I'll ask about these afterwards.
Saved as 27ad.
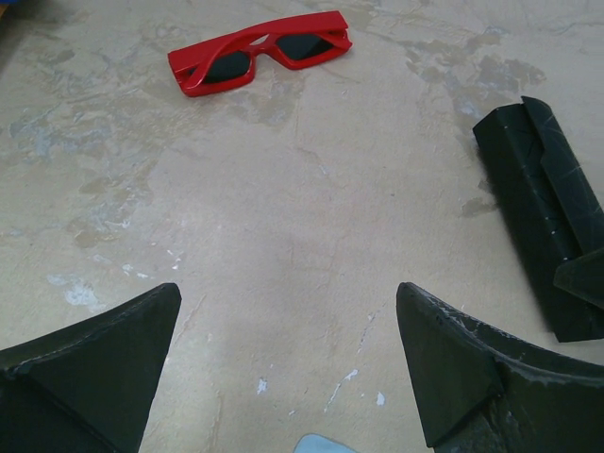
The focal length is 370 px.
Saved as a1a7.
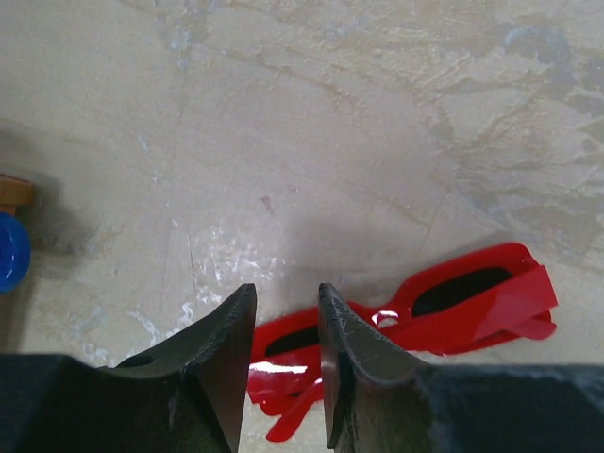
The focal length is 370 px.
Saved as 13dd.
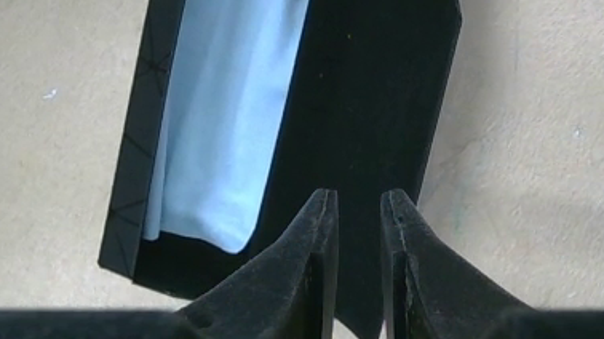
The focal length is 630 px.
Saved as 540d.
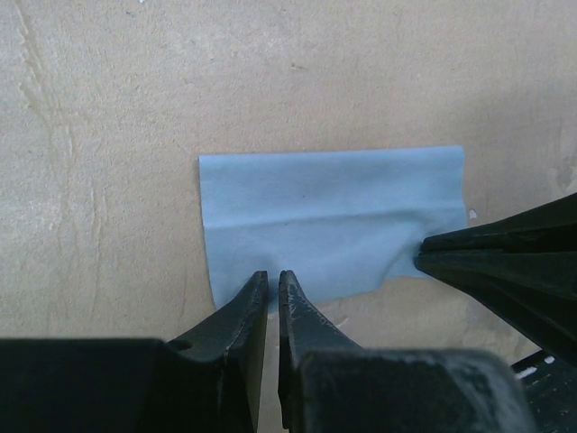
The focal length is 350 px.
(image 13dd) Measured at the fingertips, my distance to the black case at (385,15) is nine centimetres.
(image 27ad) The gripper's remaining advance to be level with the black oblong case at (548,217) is eight centimetres.
